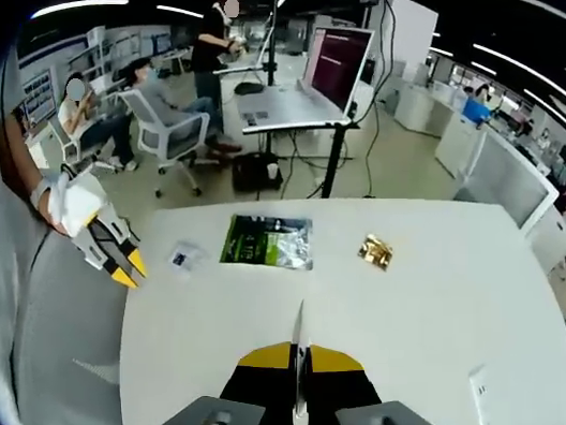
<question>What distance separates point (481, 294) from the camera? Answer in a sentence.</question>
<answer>Point (481, 294) sits 32.6 centimetres from the camera.</answer>
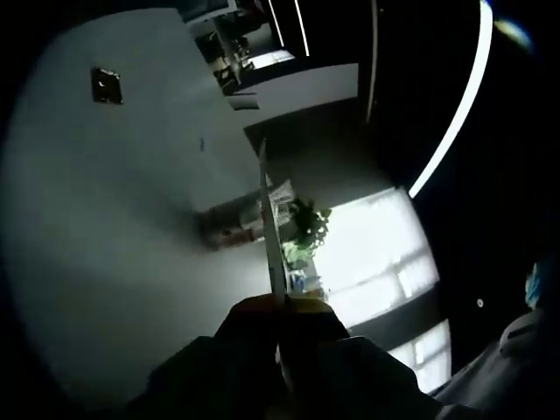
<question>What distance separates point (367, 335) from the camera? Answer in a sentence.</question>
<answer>Point (367, 335) sits 193.0 centimetres from the camera.</answer>
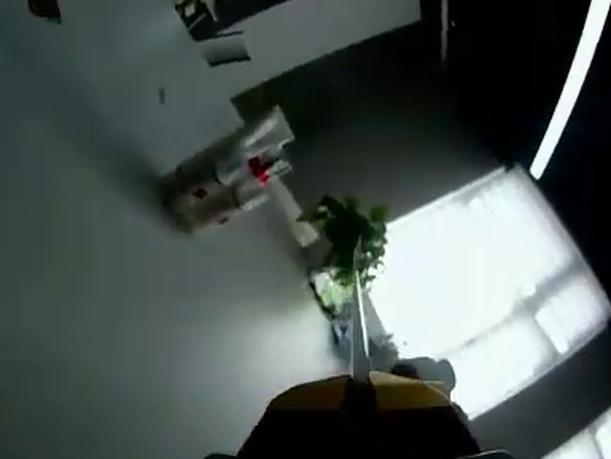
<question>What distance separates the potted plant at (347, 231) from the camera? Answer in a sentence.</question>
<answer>The potted plant at (347, 231) sits 128.7 centimetres from the camera.</answer>
